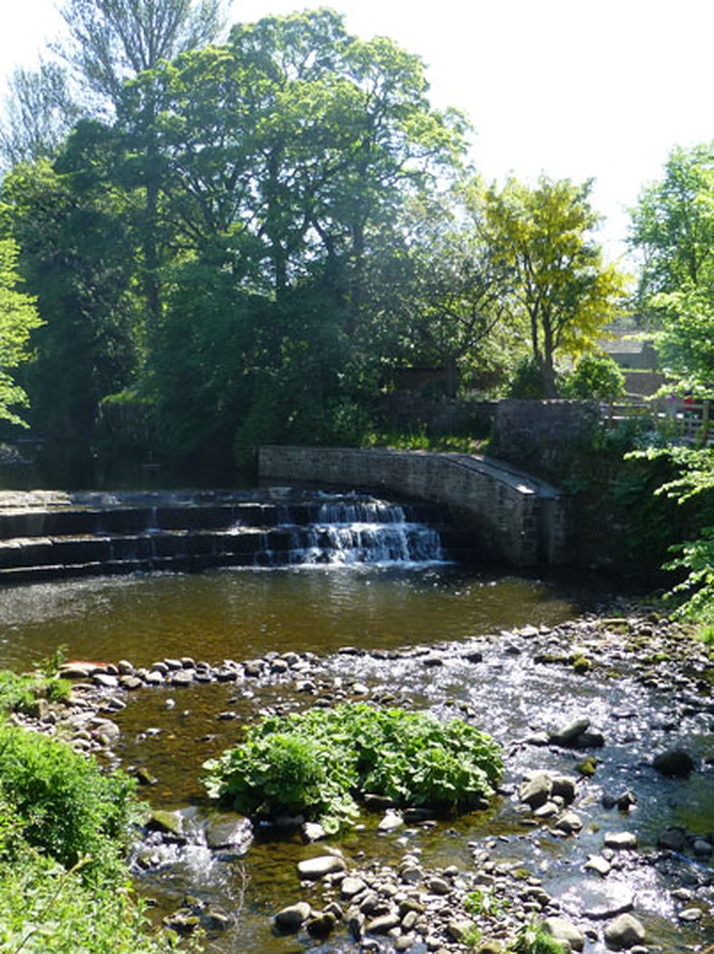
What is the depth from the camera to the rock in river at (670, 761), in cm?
762.9
